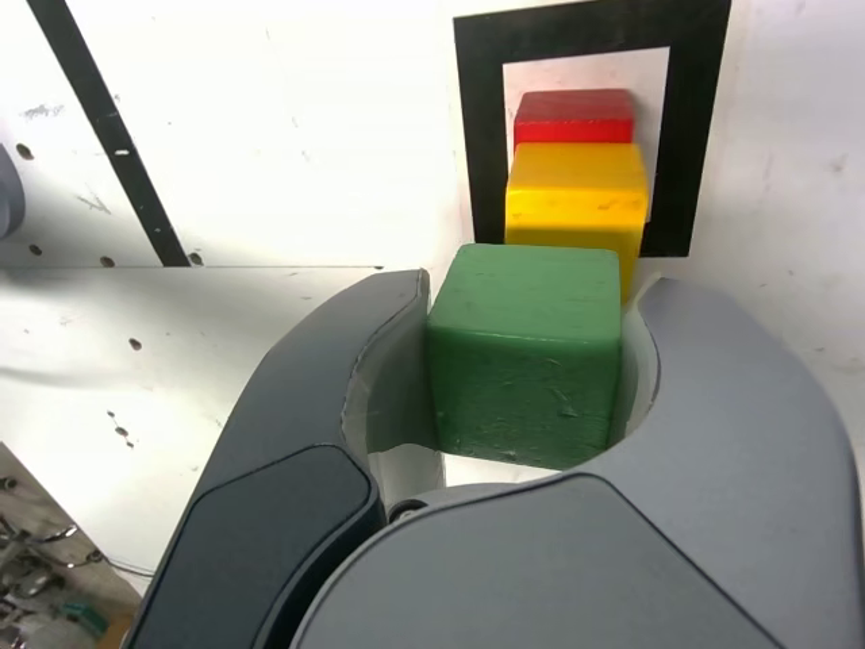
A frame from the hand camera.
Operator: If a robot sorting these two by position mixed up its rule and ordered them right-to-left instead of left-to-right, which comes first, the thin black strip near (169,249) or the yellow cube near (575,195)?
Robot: the yellow cube
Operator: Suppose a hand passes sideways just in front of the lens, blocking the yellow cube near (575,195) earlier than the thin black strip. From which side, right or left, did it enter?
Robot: right
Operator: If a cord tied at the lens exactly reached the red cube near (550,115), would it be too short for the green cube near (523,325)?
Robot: no
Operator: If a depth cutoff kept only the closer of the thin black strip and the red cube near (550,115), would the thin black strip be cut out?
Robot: yes
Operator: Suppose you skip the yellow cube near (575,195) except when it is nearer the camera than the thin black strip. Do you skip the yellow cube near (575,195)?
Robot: no
